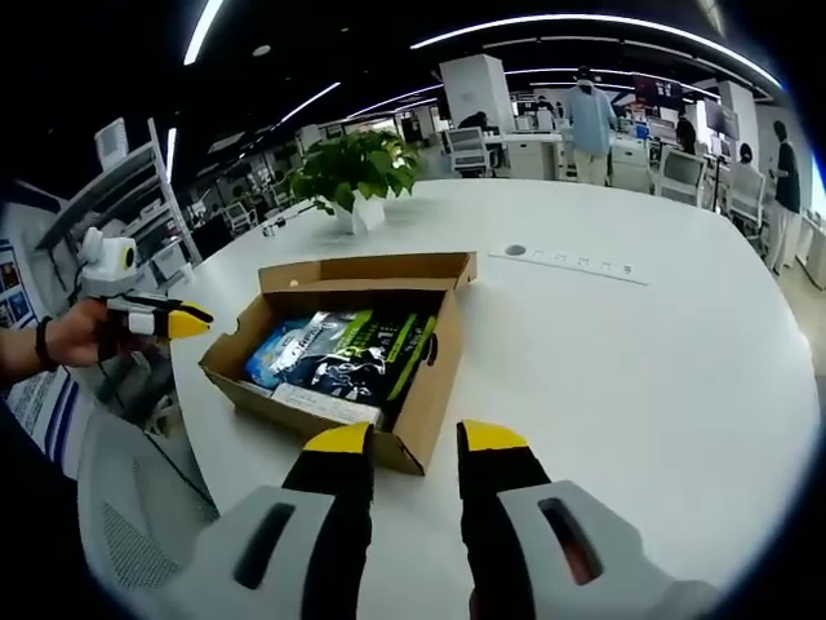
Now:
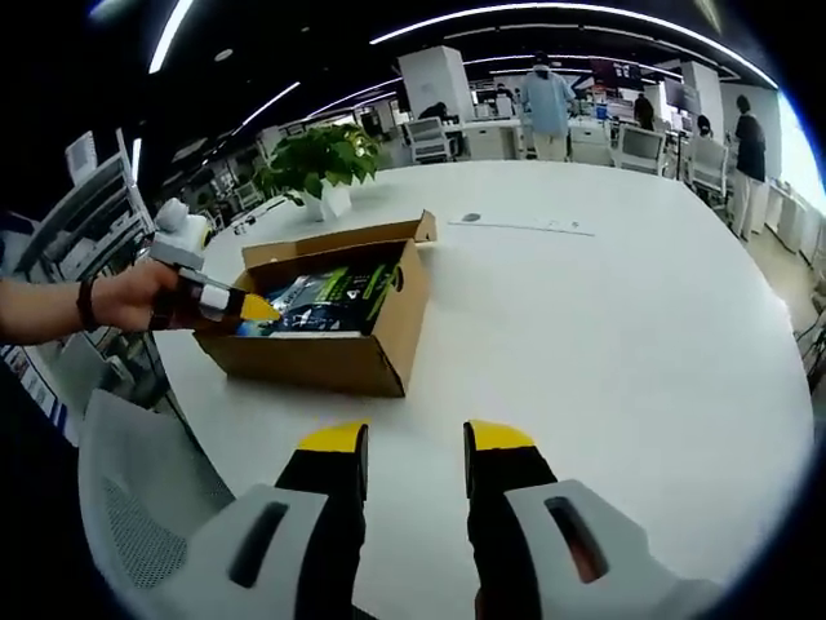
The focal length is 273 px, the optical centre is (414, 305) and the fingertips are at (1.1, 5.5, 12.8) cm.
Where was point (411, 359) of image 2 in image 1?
[435, 439]
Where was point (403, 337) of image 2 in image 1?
[428, 422]
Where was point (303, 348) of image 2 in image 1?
[315, 420]
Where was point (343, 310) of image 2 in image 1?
[364, 373]
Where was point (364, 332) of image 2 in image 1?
[385, 416]
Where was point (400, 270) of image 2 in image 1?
[435, 337]
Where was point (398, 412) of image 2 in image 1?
[415, 492]
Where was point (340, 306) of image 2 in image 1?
[360, 368]
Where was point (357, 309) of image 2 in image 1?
[379, 376]
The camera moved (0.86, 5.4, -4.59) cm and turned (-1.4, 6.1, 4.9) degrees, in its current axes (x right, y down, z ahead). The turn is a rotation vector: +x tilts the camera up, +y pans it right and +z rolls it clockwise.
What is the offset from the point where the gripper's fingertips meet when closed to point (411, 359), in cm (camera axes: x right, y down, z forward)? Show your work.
In image 1: (435, 439)
Lens distortion: too large to triangulate
Depth ~ 28.0 cm
Right of the camera ~ -0.3 cm
Down from the camera ~ 5.7 cm
From the fingertips = (right, down, depth) - fingertips = (-0.3, 5.7, 28.0) - (1.1, 5.5, 12.8) = (-1.4, 0.2, 15.2) cm
Would the fingertips close on that exact spot? no
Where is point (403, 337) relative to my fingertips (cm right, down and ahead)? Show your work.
In image 1: (428, 422)
Lens distortion: small
Without the rotation = (428, 422) rotated by (1.4, -6.1, -4.9) degrees = (409, 414)
Disparity in y = 414 - 337 = 77 px
Pixels from centre = 414 - 305 = 109 px
Depth = (focal length * move down - pixels from centre * move ahead) / disparity = (273 * 5.4 - 109 * (-4.59)) / 77 = (1474.2 - (-500.31)) / 77 = 1974.51 / 77 = 25.6 cm
Right of the camera = (x - centre x) * depth / focal length = (403 - 414) * 25.6 / 273 = -1.0 cm
Down from the camera = (y - centre y) * depth / focal length = (337 - 305) * 25.6 / 273 = 3.0 cm
From the fingertips = (right, down, depth) - fingertips = (-1.0, 3.0, 25.6) - (1.1, 5.5, 12.8) = (-2.1, -2.5, 12.8) cm
Would the fingertips close on that exact spot? no
